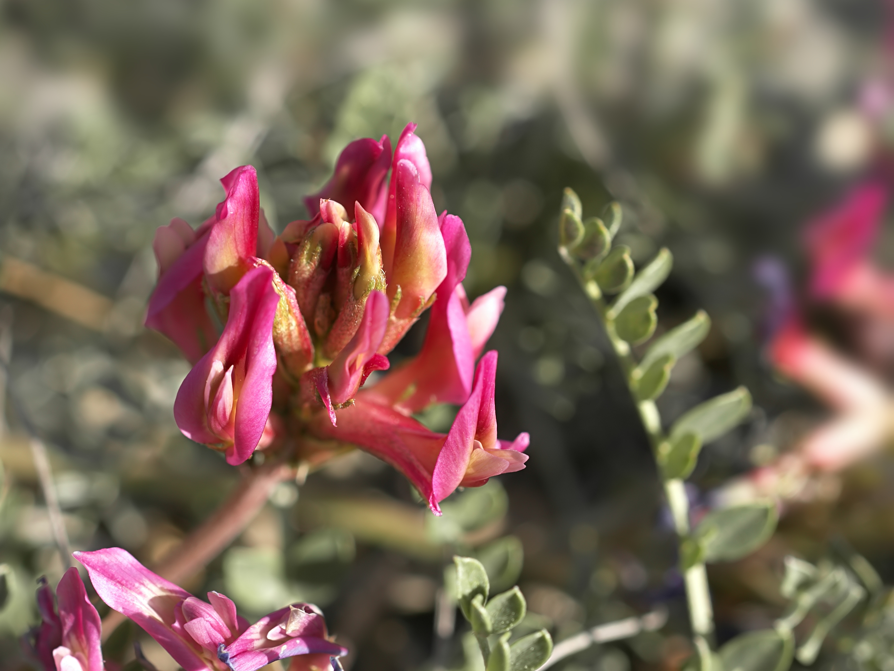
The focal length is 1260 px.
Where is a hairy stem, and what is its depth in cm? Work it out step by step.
Location: (656, 441)
Opposite edges: (560, 248), (712, 632)
Size in pixels = sqrt((712 - 560)^2 + (632 - 248)^2) = 413 px
Actual size ≈ 4.5 cm
Distance from the camera = focal length * actual size / size in pixels = 1260 * 4.5 / 413 = 13.7 cm
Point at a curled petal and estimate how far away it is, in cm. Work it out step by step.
Location: (244, 378)
Opposite edges: (214, 443), (264, 266)
Size in pixels = sqrt((264 - 214)^2 + (443 - 266)^2) = 184 px
Actual size ≈ 1.7 cm
Distance from the camera = focal length * actual size / size in pixels = 1260 * 1.7 / 184 = 11.6 cm
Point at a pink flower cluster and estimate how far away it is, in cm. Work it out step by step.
Location: (336, 323)
Opposite edges: (159, 229), (527, 436)
Size in pixels = sqrt((527 - 159)^2 + (436 - 229)^2) = 422 px
Actual size ≈ 4.0 cm
Distance from the camera = focal length * actual size / size in pixels = 1260 * 4.0 / 422 = 11.9 cm
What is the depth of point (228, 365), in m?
0.117
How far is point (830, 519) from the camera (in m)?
0.179
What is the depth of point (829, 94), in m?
0.185
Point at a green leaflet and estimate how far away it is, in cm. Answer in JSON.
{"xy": [736, 531], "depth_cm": 13.9}
